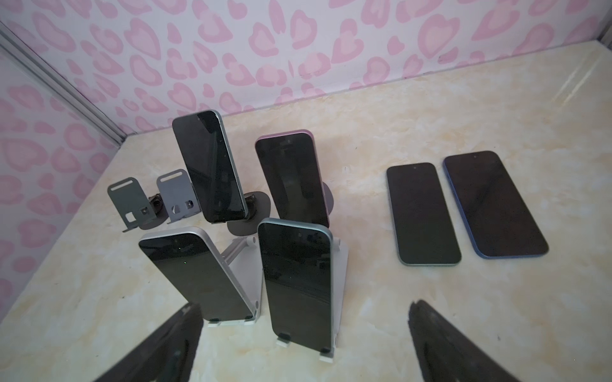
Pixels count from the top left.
Query: From the gripper's fingertips, is the back phone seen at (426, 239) at most 49 centimeters away in a straight line? Reply YES or NO.
Result: YES
Query: Quick check: if the gripper pushes 10 centimeters straight ahead, do the fingertips stop short of the dark round stand seen at (258, 201)? Reply YES or NO.
Result: YES
Query: Is the grey stand seen at (175, 186) to the left or right of the back phone in the image?
Result: left
Query: To put the dark round stand seen at (258, 201) where the back phone is, should it go right or left in the photo?
Result: right
